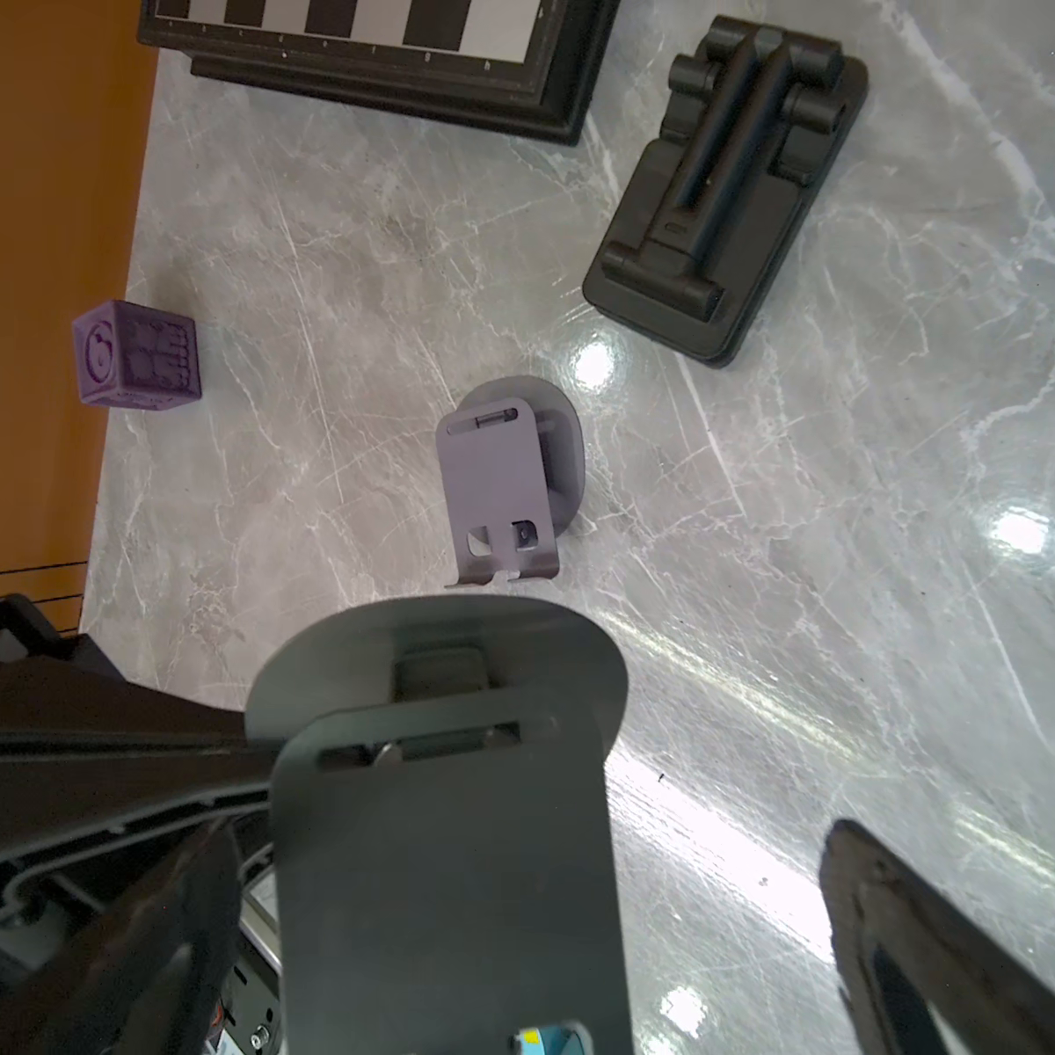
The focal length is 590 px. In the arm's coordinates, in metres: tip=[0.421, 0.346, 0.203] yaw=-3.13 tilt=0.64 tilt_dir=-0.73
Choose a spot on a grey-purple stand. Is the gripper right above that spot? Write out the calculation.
Grey-purple stand: pixel (510, 485)
Where the gripper would land: (559, 823)
Gap right in the image ≈ -0.104 m
Gap up in the image ≈ 0.055 m
Image right, in the arm's axes = (cos(yaw), sin(yaw)) = (cos(-3.13), sin(-3.13)) = (-1.000, -0.012)
Image up, in the arm's axes = (-sin(yaw), cos(yaw)) = (0.012, -1.000)
Move = gap right × image right + gap up × image up = -0.104 × (-1.000, -0.012) + 0.055 × (0.012, -1.000) = (0.105, -0.054) m
Goal = tip + move = (0.421, 0.346) + (0.105, -0.054) = (0.526, 0.292) m
Distance to move = √(0.105² + (-0.054)²) = 0.118 m
Lined up (within 0.02 m)? 0.118 ≥ 0.02, so no
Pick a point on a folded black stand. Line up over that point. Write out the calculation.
Folded black stand: pixel (727, 185)
Where the gripper would land: (559, 823)
Gap right in the image ≈ -0.003 m
Gap up in the image ≈ 0.162 m
Image right, in the arm's axes = (cos(yaw), sin(yaw)) = (cos(-3.13), sin(-3.13)) = (-1.000, -0.012)
Image up, in the arm's axes = (-sin(yaw), cos(yaw)) = (0.012, -1.000)
Move = gap right × image right + gap up × image up = -0.003 × (-1.000, -0.012) + 0.162 × (0.012, -1.000) = (0.005, -0.162) m
Goal = tip + move = (0.421, 0.346) + (0.005, -0.162) = (0.426, 0.184) m
Distance to move = √(0.005² + (-0.162)²) = 0.162 m
Already lined up (within 0.02 m)? 0.162 ≥ 0.02, so no
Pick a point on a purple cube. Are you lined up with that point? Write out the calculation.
Purple cube: pixel (136, 356)
Where the gripper would land: (559, 823)
Gap right in the image ≈ -0.379 m
Gap up in the image ≈ 0.131 m
Image right, in the arm's axes = (cos(yaw), sin(yaw)) = (cos(-3.13), sin(-3.13)) = (-1.000, -0.012)
Image up, in the arm's axes = (-sin(yaw), cos(yaw)) = (0.012, -1.000)
Move = gap right × image right + gap up × image up = -0.379 × (-1.000, -0.012) + 0.131 × (0.012, -1.000) = (0.381, -0.126) m
Goal = tip + move = (0.421, 0.346) + (0.381, -0.126) = (0.802, 0.220) m
Distance to move = √(0.381² + (-0.126)²) = 0.401 m
Lined up (within 0.02 m)? 0.401 ≥ 0.02, so no
